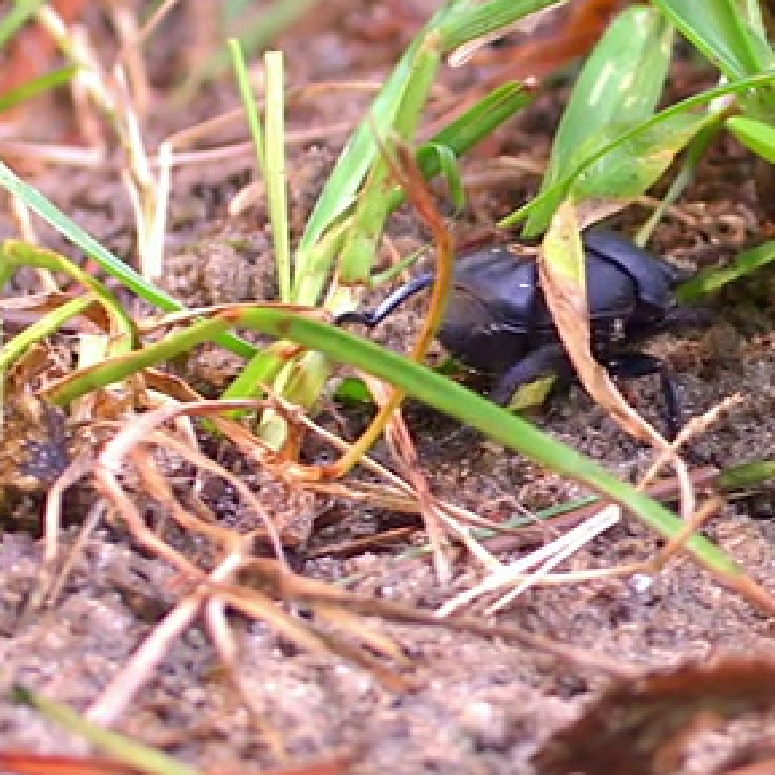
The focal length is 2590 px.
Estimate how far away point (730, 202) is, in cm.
23.1
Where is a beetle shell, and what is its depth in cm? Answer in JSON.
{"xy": [524, 315], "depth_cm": 20.6}
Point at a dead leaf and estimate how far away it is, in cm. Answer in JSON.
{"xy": [577, 323], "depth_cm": 18.9}
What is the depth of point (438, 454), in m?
0.201
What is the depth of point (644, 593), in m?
0.182
